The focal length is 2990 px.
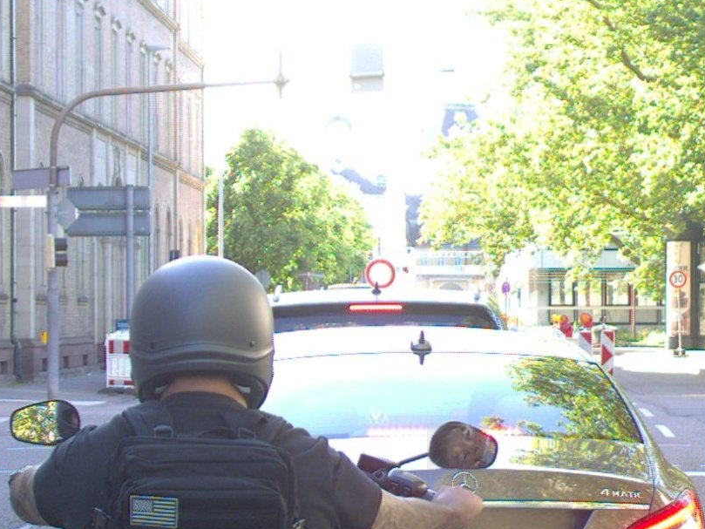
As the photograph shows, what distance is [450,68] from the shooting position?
51.8m

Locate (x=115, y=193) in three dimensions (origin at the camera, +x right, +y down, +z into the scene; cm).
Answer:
(-513, -152, 6504)

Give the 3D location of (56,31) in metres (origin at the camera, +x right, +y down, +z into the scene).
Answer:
(-6.01, -4.70, 61.26)

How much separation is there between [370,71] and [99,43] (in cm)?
1701

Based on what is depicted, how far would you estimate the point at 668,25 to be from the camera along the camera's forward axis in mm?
75818

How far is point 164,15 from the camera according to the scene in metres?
80.4

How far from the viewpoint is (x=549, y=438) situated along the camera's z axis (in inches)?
389

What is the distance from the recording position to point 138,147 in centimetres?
7431

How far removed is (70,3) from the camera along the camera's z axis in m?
63.9

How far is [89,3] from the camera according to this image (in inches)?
2638

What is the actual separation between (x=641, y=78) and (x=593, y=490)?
225 feet

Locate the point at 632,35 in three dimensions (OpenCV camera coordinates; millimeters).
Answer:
(7129, -5814, 76076)

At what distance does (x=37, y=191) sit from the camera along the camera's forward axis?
6080 centimetres

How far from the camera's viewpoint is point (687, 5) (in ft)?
232
